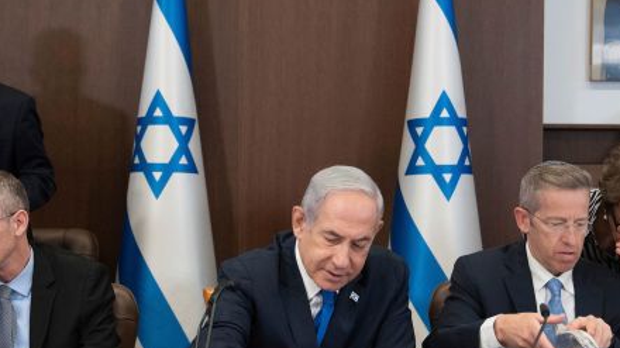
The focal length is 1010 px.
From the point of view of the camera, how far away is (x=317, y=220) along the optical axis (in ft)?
7.80

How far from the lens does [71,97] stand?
14.1ft

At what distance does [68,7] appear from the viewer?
4.28 metres

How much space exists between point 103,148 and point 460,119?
152cm

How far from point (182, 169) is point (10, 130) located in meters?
0.66

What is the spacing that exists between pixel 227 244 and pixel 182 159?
1.65 feet

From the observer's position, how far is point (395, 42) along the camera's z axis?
4239 millimetres

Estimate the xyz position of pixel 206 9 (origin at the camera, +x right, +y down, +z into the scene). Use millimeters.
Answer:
(-436, -693, 4251)

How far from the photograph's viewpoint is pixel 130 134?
14.2 feet

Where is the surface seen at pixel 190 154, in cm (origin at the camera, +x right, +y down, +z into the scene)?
(-47, -8, 398)

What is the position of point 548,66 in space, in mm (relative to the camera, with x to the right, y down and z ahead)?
(1128, -506, 4789)

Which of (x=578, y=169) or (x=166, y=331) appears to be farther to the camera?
(x=166, y=331)

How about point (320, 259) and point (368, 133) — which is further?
point (368, 133)

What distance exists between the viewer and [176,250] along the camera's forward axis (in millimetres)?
3930

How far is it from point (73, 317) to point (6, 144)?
1.35 m

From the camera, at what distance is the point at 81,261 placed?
2.68m

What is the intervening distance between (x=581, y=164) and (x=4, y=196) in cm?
295

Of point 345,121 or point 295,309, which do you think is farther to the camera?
point 345,121

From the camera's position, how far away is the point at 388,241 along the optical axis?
13.9 ft

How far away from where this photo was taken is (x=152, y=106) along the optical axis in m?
3.97

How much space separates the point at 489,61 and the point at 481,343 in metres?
2.05
